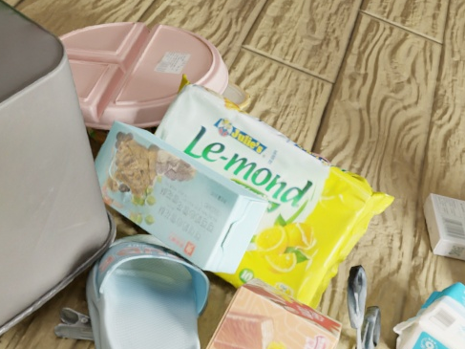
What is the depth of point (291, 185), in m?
0.84
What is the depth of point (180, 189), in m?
0.79
